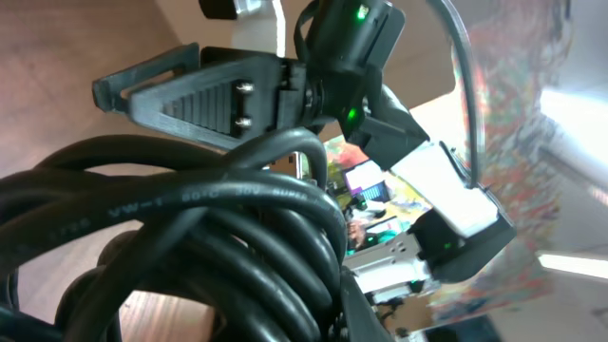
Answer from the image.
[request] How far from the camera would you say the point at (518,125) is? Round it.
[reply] 96 in.
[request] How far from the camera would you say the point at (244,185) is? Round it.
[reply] 3 in.
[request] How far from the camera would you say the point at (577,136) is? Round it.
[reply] 91 in.
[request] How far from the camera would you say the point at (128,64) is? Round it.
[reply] 21 in.
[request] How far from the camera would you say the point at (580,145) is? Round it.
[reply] 91 in.
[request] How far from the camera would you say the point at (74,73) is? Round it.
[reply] 16 in.
